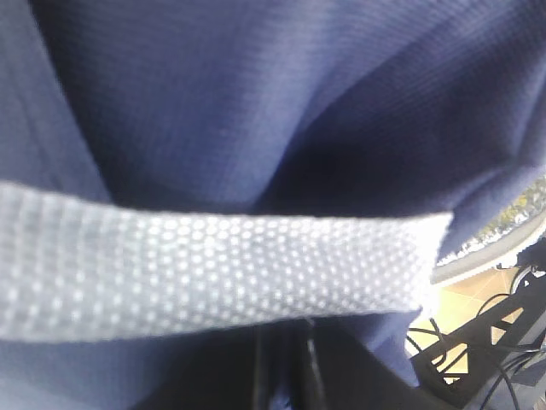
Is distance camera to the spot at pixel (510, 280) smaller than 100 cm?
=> no
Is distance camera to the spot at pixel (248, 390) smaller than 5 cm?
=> no
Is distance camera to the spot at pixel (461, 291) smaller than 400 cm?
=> yes
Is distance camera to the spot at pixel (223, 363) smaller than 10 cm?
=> yes
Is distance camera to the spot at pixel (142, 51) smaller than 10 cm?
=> yes
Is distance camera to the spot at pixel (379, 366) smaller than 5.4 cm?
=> no
